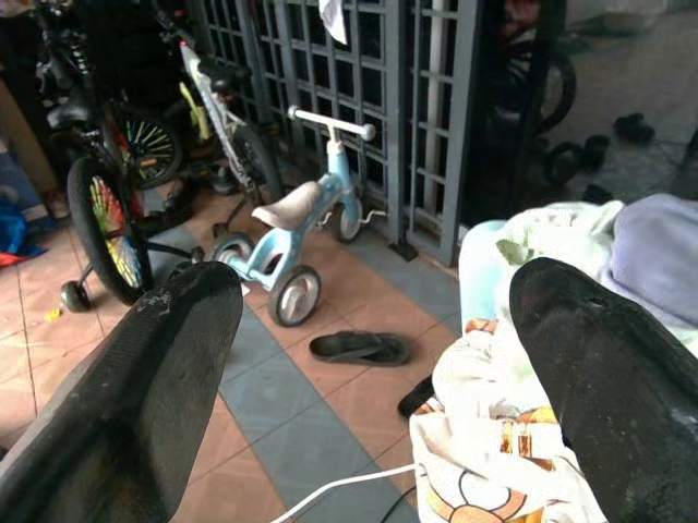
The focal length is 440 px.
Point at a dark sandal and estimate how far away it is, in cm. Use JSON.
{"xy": [360, 345], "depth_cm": 109.7}
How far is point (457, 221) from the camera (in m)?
1.226
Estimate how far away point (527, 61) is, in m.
1.001
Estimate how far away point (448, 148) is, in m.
1.134
